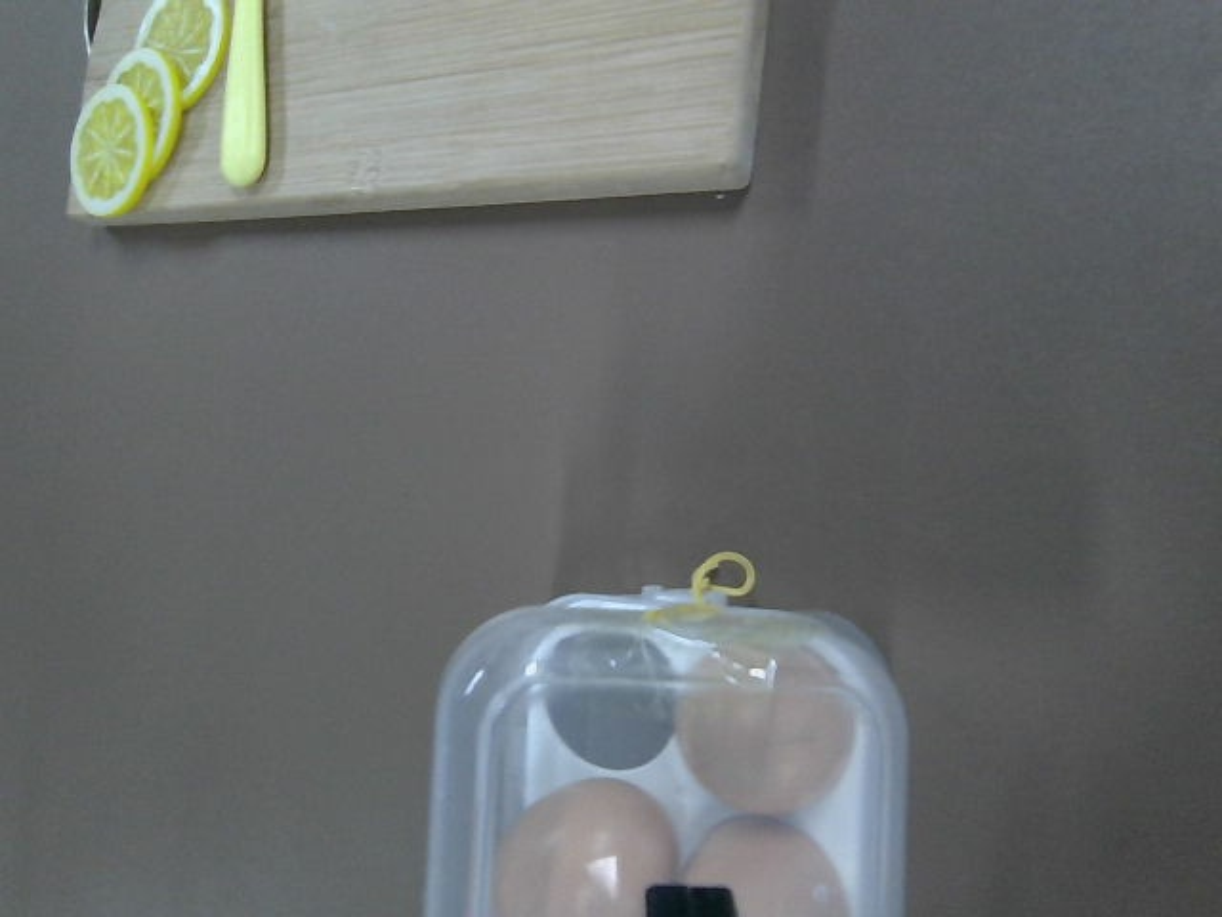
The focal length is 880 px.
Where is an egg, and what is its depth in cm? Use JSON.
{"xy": [592, 845], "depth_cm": 21.8}
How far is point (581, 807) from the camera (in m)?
0.225
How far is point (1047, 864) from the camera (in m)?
0.220
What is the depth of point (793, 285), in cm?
26.3
